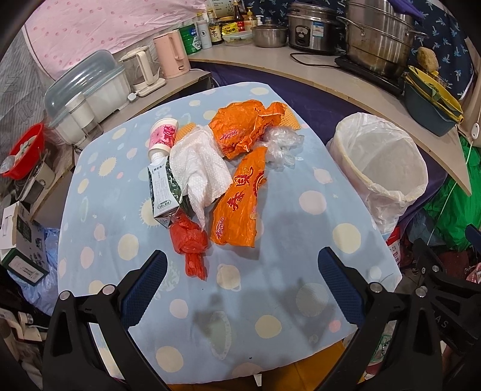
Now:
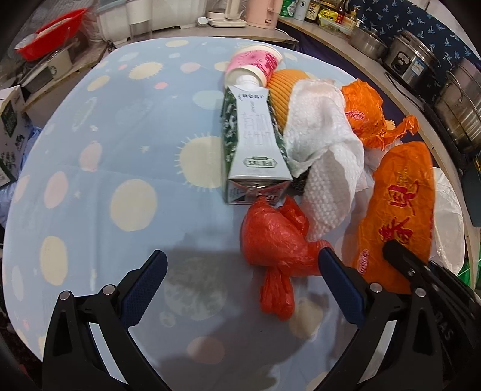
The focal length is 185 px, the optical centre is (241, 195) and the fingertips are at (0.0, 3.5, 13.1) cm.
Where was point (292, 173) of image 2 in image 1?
[178, 202]
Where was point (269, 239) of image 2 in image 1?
[177, 237]
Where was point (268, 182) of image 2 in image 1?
[171, 211]
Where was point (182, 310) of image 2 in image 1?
[162, 288]
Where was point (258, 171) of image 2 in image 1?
[164, 209]
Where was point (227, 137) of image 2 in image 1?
[151, 198]
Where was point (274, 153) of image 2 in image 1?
[169, 196]
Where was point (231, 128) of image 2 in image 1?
[151, 192]
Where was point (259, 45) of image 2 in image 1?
[160, 121]
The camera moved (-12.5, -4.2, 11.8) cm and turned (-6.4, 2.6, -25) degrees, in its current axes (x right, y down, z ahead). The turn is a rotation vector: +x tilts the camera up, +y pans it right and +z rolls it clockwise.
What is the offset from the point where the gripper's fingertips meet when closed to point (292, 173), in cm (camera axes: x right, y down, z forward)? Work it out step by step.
In image 1: (178, 202)
Lens distortion: small
Without the rotation = (178, 202) rotated by (6.4, -2.6, 25) degrees = (176, 152)
Parallax in x = 176 - 292 = -116 px
Pixels from centre = 176 - 241 = -65 px
Depth = (focal length × move right - pixels from centre × move ahead) / parallax = (185 × (-12.5) - (-65) × 11.8) / (-116) = (-2312.5 - (-767)) / (-116) = -1545.5 / (-116) = 13.3 cm
Right of the camera = (x - centre x) × depth / focal length = (292 - 241) × 13.3 / 185 = 3.7 cm
Down from the camera = (y - centre y) × depth / focal length = (173 - 195) × 13.3 / 185 = -1.6 cm
From the fingertips = (right, down, depth) - fingertips = (3.7, -1.6, 13.3) - (0.0, 3.5, 13.1) = (3.7, -5.1, 0.2) cm
If I closed now, would that point be between the fingertips? no
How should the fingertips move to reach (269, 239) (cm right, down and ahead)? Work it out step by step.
In image 1: (177, 237)
Lens distortion: small
Without the rotation = (177, 237) rotated by (6.4, -2.6, 25) degrees = (161, 184)
Parallax in x = 161 - 269 = -108 px
Pixels from centre = 161 - 241 = -80 px
Depth = (focal length × move right - pixels from centre × move ahead) / parallax = (185 × (-12.5) - (-80) × 11.8) / (-108) = (-2312.5 - (-944)) / (-108) = -1368.5 / (-108) = 12.7 cm
Right of the camera = (x - centre x) × depth / focal length = (269 - 241) × 12.7 / 185 = 1.9 cm
Down from the camera = (y - centre y) × depth / focal length = (239 - 195) × 12.7 / 185 = 3.0 cm
From the fingertips = (right, down, depth) - fingertips = (1.9, 3.0, 12.7) - (0.0, 3.5, 13.1) = (1.9, -0.5, -0.4) cm
If I closed now, would that point be between the fingertips? maybe
